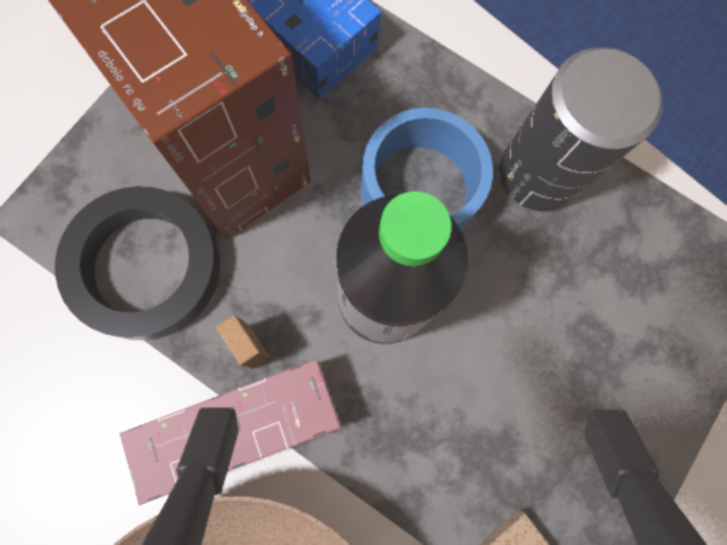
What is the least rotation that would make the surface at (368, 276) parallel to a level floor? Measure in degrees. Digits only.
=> 59
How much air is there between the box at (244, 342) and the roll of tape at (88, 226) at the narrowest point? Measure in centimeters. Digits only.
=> 2.9
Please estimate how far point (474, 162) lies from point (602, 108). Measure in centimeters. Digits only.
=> 10.2
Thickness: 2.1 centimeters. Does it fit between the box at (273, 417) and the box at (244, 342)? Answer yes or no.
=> No
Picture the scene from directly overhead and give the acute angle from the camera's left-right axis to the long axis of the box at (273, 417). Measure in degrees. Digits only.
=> 21
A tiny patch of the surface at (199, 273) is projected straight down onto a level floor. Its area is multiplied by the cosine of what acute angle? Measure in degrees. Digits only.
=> 0
